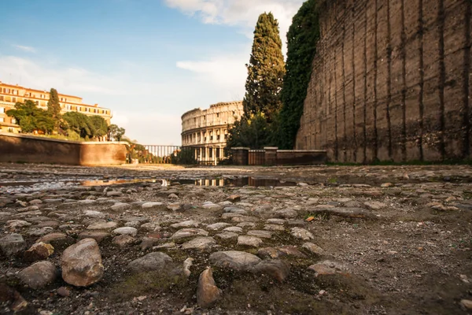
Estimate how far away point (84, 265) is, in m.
1.054
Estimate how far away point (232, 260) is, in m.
1.185
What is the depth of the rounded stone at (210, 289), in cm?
93.3
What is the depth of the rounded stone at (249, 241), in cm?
146.0
